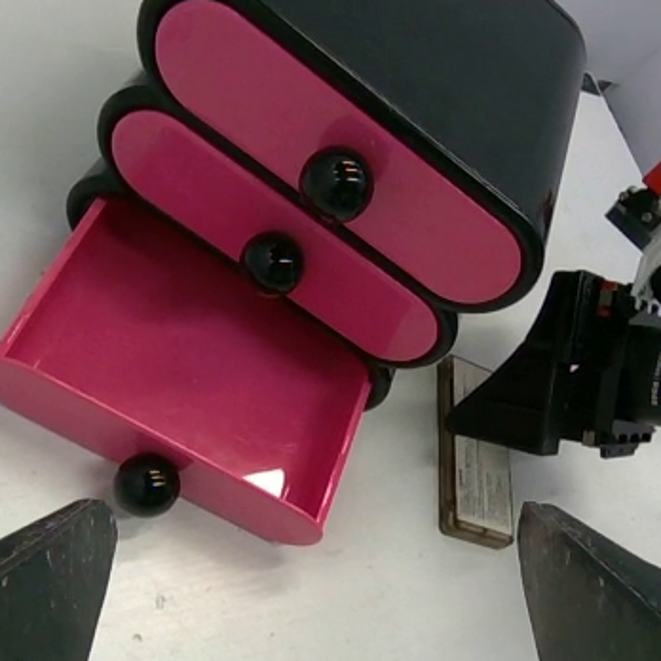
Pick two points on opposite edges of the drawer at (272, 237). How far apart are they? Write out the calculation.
Actual span ≈ 19.3 cm
Edges: (105, 110), (432, 360)
Span in the image = √((432 - 105)² + (360 - 110)²) = 412 px
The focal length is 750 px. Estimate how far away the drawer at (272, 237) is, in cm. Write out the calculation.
Distance = focal length · actual span / span in the image = 750 · 19.3 / 412 = 35.1 cm
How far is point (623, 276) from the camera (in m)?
0.707
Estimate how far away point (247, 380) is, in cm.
41.7
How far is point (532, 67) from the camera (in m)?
0.358
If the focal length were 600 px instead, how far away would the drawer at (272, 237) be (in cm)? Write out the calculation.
Distance = focal length · actual span / span in the image = 600 · 19.3 / 412 = 28.1 cm
